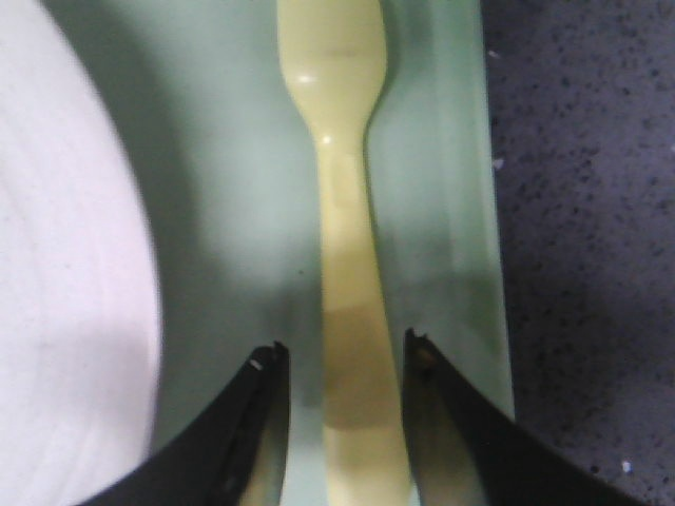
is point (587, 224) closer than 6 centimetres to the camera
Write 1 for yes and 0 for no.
0

